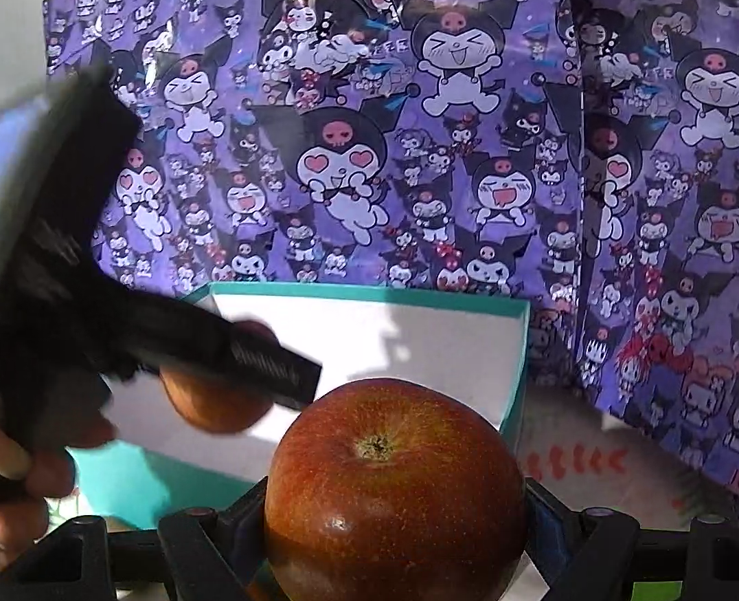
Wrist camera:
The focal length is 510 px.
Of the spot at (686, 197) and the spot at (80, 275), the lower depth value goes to the spot at (80, 275).
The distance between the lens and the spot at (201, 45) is 35 cm.
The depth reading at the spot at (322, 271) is 43 cm.
